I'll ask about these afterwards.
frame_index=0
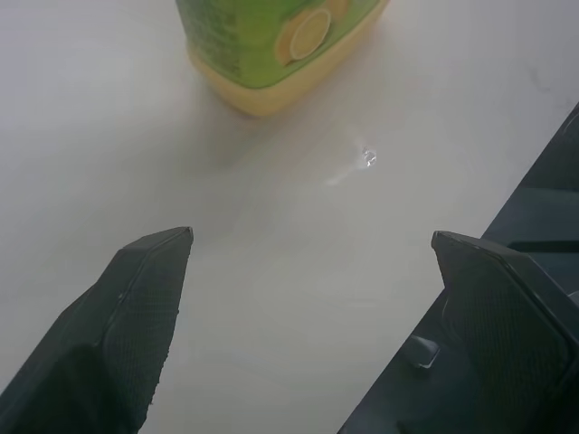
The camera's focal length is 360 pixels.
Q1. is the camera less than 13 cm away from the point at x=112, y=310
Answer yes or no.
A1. Yes

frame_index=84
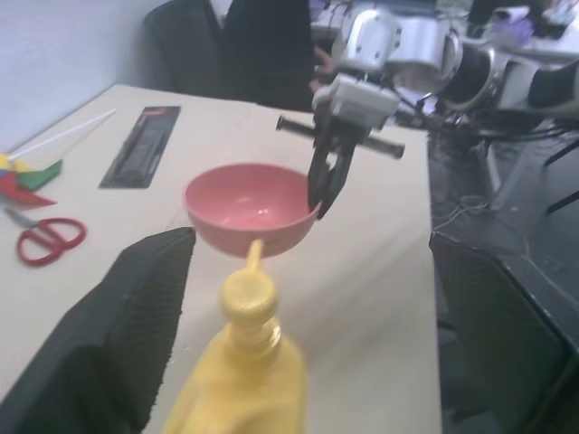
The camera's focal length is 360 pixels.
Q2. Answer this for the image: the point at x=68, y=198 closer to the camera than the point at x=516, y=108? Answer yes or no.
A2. No

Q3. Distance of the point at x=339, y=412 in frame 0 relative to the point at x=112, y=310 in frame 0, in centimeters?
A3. 16.9 cm

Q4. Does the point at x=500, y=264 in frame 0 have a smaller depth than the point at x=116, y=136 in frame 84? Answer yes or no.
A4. Yes

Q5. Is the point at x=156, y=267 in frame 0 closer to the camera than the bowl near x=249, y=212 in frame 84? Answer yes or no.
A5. Yes

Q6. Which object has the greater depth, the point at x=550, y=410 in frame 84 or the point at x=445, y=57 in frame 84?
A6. The point at x=445, y=57 in frame 84

